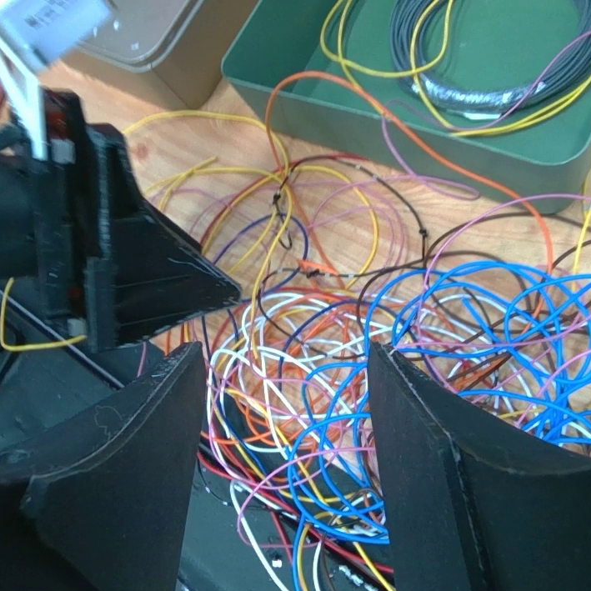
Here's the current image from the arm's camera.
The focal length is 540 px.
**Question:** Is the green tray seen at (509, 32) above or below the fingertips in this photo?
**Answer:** above

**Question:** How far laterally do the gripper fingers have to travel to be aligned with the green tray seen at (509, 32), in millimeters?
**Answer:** 132 mm to the right

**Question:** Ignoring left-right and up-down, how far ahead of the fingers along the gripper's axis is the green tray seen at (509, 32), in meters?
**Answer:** 0.239 m

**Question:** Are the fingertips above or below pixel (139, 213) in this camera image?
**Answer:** below

